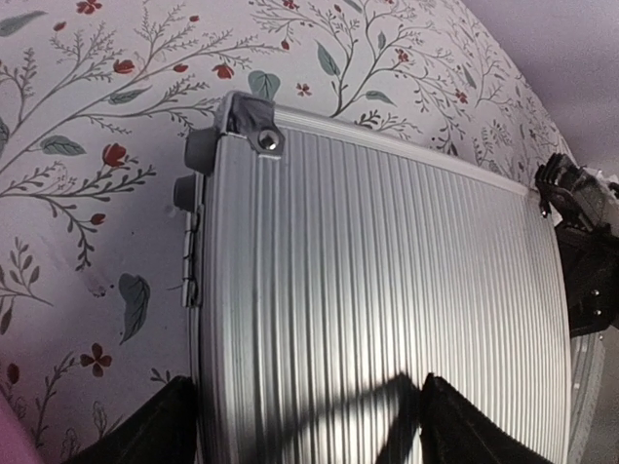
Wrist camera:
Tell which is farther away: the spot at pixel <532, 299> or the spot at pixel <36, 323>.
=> the spot at pixel <532, 299>
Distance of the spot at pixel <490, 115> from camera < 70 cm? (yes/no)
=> yes
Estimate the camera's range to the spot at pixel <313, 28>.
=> 21.0 cm
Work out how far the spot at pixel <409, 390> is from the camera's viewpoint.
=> 9.6 cm
